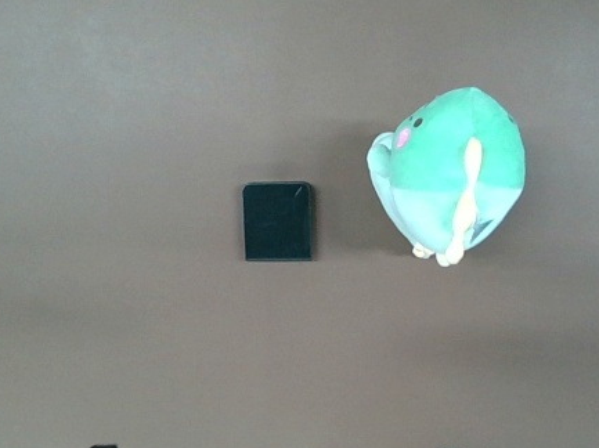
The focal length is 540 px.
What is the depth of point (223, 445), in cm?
64.2
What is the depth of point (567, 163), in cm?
54.6
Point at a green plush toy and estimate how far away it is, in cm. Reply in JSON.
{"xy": [447, 172], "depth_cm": 38.1}
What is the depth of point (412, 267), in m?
0.580
